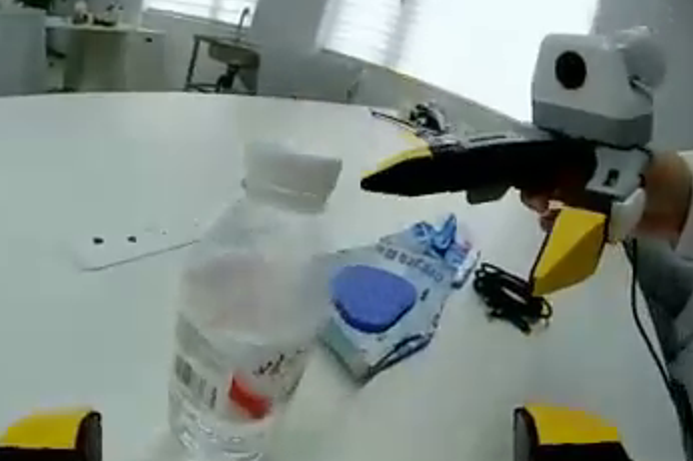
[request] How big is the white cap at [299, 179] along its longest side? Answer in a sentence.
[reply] At its longest, the white cap at [299, 179] measures roughly 3 centimetres.
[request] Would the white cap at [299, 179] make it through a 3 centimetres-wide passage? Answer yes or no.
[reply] yes
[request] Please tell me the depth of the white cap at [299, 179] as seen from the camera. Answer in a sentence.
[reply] The white cap at [299, 179] has a depth from the camera of 14 centimetres.
